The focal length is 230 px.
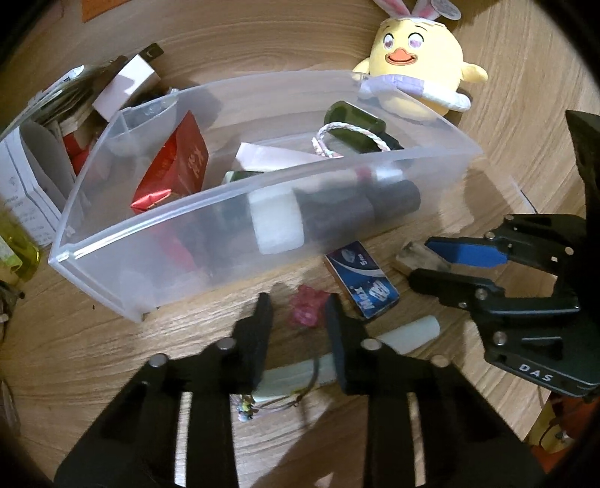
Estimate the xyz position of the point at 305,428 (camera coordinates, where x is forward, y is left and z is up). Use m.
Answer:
(0.089, -0.003, -0.095)

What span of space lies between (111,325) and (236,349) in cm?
11.1

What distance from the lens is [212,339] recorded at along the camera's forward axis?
0.115 meters

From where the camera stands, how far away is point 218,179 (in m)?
0.186

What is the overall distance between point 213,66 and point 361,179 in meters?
0.281

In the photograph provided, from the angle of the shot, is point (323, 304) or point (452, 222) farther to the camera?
point (452, 222)

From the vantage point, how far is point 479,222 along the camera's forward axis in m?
0.176

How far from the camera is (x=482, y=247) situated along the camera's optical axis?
0.110m

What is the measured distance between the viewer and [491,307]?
0.079 m

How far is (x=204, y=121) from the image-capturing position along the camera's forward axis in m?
0.182

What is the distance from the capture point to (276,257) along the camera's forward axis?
0.131 m

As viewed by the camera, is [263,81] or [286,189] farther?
[263,81]

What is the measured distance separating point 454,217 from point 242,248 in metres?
0.186

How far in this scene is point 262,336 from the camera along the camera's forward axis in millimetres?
90

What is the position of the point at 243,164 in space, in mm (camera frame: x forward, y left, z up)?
(187, 48, 67)

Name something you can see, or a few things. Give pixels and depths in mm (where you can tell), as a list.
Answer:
- white tube (409, 332): 108 mm
- pink charm (306, 312): 121 mm
- clear plastic bin (263, 180)
- blue gum pack (362, 282): 132 mm
- block (409, 257): 135 mm

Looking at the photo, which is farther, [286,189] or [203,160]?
[203,160]

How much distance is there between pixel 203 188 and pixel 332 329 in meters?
0.152
